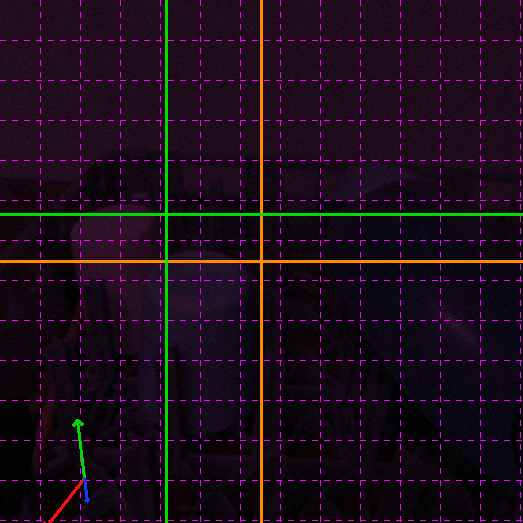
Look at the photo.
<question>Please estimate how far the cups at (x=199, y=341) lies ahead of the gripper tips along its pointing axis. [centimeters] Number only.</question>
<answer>12.6</answer>
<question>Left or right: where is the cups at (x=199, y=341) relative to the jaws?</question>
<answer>left</answer>
